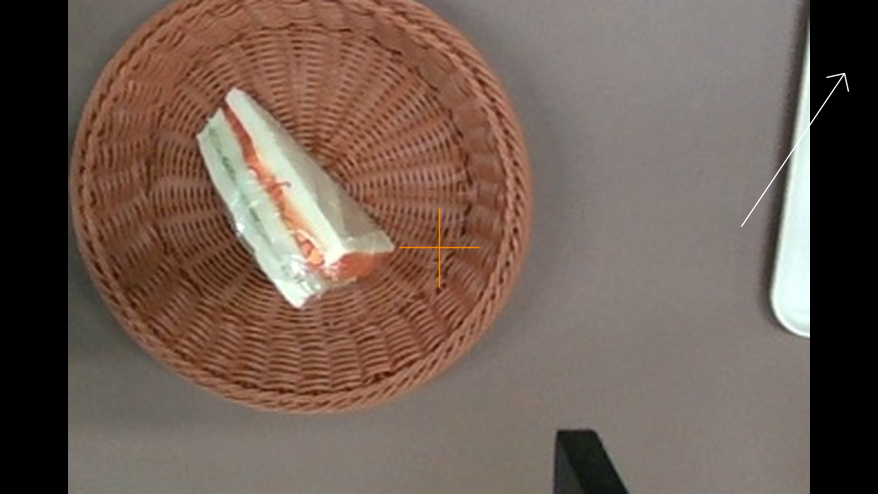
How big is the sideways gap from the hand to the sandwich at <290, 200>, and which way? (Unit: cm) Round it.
left 6 centimetres
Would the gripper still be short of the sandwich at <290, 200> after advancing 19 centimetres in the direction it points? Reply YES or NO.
YES
